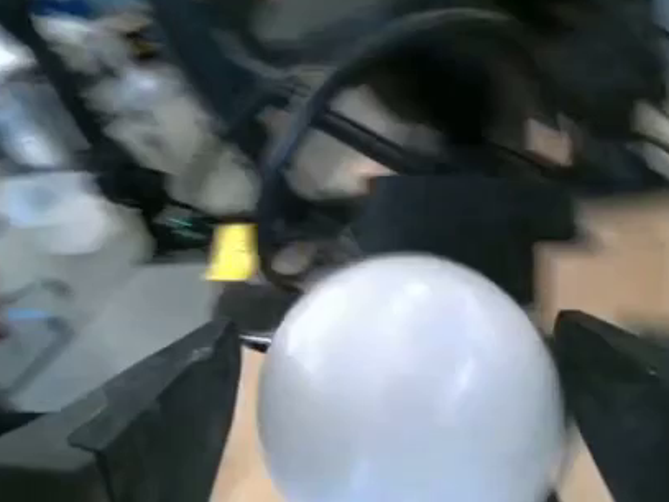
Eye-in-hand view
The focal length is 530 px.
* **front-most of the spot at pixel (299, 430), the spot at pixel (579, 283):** spot at pixel (299, 430)
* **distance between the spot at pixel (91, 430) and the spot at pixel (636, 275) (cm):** 42
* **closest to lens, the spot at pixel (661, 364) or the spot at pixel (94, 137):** spot at pixel (661, 364)
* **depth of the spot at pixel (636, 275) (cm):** 40
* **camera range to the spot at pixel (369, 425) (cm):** 9
